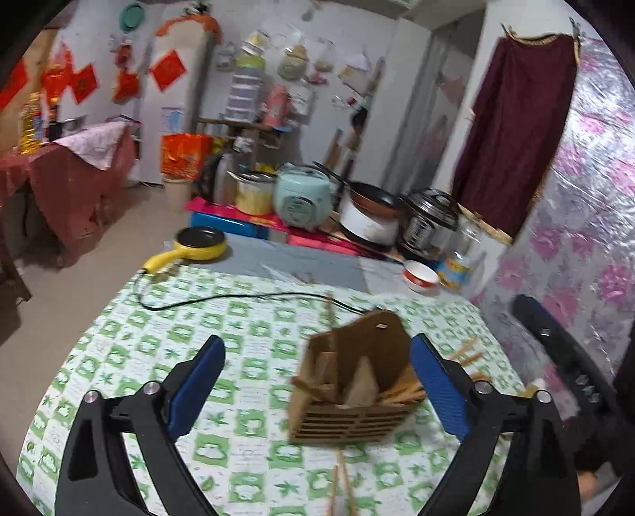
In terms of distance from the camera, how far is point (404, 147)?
6.421 feet

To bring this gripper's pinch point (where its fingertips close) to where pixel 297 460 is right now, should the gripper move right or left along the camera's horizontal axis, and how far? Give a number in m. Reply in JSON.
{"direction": "left", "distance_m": 0.028}

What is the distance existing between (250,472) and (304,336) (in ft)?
0.896

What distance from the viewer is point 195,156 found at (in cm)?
151.1

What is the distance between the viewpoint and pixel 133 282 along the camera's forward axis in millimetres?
433

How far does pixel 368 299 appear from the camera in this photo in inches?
24.07

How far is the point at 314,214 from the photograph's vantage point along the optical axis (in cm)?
83.2

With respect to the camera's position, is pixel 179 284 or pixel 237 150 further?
pixel 237 150

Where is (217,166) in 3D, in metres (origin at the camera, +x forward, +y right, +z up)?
(0.839, -0.399, 0.406)

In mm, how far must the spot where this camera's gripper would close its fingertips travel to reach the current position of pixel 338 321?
394

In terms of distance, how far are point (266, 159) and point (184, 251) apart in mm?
1662

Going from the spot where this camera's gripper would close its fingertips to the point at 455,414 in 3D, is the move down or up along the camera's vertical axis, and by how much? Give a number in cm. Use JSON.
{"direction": "down", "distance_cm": 1.7}

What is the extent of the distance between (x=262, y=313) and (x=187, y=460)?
31.6cm

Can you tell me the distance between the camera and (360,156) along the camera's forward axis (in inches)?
80.59

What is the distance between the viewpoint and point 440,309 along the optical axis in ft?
2.131

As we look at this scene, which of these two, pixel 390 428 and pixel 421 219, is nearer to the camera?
pixel 390 428

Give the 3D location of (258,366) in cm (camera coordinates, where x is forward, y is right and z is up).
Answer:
(36.4, -9.6, -15.4)

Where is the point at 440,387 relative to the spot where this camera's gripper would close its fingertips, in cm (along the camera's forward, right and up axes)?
(-5.0, 4.9, -1.2)

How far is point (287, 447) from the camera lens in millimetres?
258

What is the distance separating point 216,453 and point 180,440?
50 mm

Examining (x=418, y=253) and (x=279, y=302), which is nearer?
(x=279, y=302)

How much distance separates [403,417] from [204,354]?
271mm

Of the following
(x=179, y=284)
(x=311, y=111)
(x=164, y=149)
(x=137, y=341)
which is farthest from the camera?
(x=311, y=111)

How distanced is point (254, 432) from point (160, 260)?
0.413 m

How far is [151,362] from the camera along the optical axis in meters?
0.297

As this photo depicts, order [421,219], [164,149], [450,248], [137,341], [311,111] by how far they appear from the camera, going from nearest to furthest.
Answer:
[137,341] → [450,248] → [421,219] → [164,149] → [311,111]

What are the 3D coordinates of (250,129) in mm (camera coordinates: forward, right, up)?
(1704, -557, 1150)
